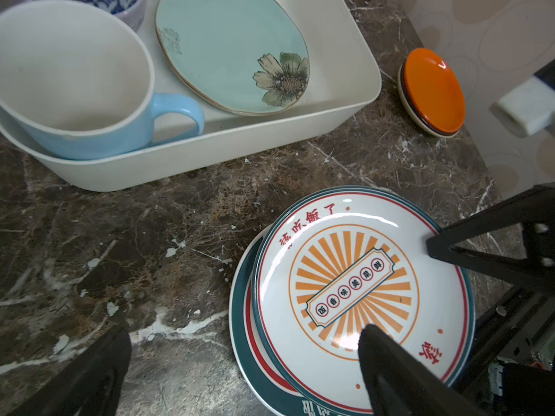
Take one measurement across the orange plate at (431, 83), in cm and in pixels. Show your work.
Actual span ≈ 15.0 cm
Edges: (409, 54), (460, 127)
Span in pixels = √((460 - 409)² + (127 - 54)²) = 89 px
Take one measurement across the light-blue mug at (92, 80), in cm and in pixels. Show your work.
Actual span ≈ 8.3 cm
Edges: (34, 139), (137, 36)
Span in pixels = √((137 - 34)² + (139 - 36)²) = 146 px
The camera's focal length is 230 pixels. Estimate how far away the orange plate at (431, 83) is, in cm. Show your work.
Depth = focal length × actual span / span in pixels = 230 × 15.0 / 89 = 38.8 cm
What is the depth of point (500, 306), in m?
0.366
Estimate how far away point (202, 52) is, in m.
0.270
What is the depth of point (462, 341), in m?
0.190
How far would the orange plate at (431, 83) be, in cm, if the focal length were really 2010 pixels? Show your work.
Depth = focal length × actual span / span in pixels = 2010 × 15.0 / 89 = 338.8 cm
